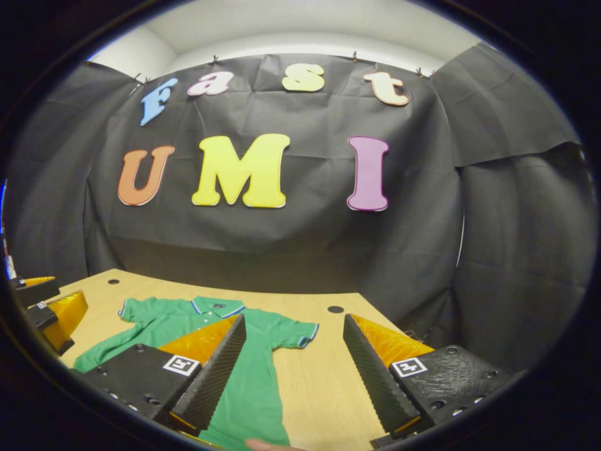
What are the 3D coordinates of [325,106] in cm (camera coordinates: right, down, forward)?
(10.7, -57.7, 71.6)

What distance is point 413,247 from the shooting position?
0.661 m

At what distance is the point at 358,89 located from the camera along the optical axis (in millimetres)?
729

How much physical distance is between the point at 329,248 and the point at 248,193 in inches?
13.83

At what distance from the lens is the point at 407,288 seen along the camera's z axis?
656 mm

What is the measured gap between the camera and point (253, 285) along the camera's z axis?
686 millimetres

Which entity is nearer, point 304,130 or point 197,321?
point 197,321

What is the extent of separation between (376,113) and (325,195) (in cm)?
52.1

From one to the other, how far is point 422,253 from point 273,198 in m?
0.594

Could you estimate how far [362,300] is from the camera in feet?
2.109

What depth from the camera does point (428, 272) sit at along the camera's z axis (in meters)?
0.643

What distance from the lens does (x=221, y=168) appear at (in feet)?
2.190

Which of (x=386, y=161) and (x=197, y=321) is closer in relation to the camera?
(x=197, y=321)

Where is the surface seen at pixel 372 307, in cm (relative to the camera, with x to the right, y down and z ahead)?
(23.8, 30.6, 58.2)

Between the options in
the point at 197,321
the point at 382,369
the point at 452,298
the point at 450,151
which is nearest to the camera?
the point at 382,369

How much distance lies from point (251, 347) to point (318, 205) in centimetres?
51.3

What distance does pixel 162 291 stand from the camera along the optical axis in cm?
55.6

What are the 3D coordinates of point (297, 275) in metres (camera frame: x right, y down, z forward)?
(-0.010, 0.199, 0.690)

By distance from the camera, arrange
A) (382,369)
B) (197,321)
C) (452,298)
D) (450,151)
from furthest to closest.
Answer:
1. (450,151)
2. (452,298)
3. (197,321)
4. (382,369)

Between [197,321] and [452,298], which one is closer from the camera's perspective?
[197,321]

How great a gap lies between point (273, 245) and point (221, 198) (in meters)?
0.264

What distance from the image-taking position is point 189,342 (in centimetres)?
8.6

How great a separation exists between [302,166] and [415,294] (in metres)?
0.695
